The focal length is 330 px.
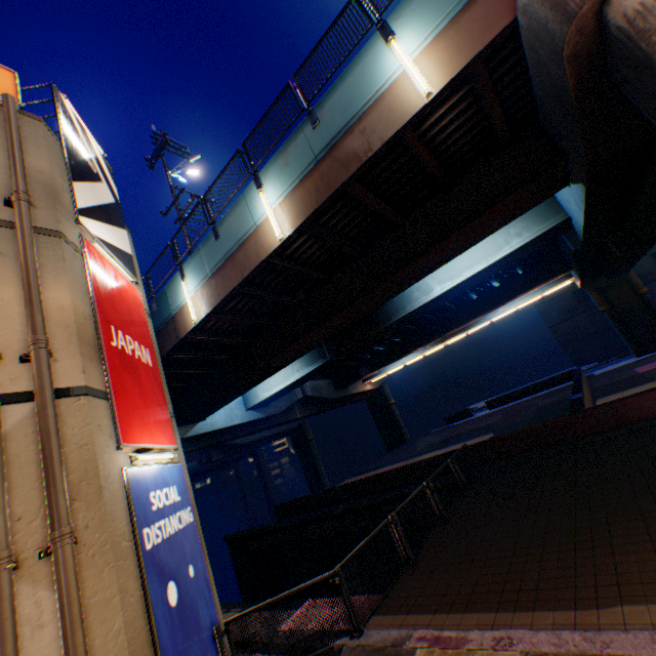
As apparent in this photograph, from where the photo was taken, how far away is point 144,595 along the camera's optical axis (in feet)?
15.4

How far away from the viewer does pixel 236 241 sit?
431 inches

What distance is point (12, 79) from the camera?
6.62m

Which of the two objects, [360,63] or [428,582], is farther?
[360,63]

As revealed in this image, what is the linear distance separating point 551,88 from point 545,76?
271 millimetres

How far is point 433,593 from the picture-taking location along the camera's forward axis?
6590 millimetres

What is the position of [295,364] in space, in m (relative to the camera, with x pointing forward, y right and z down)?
(21.25, -2.09, 2.36)

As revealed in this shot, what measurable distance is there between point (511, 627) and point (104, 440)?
6796 millimetres

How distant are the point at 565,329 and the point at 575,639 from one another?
141 ft

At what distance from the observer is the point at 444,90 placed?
7.00m

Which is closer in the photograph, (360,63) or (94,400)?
(94,400)

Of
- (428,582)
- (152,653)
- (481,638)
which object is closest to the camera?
(152,653)

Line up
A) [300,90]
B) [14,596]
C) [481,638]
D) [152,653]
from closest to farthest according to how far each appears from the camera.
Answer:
1. [14,596]
2. [152,653]
3. [481,638]
4. [300,90]

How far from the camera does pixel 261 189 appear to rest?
33.4 feet

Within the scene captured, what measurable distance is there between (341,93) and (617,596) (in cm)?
1122

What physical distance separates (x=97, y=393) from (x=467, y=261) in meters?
14.6

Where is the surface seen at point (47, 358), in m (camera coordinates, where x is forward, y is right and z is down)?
(4.57, -3.91, 0.42)

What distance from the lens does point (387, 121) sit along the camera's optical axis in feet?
25.2

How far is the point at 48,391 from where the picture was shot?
14.4 ft

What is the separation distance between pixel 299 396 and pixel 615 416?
21.6 meters

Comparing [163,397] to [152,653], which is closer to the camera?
[152,653]

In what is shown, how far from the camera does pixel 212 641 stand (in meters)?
6.13

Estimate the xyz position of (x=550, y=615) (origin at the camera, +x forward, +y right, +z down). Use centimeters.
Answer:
(485, 330, 425)
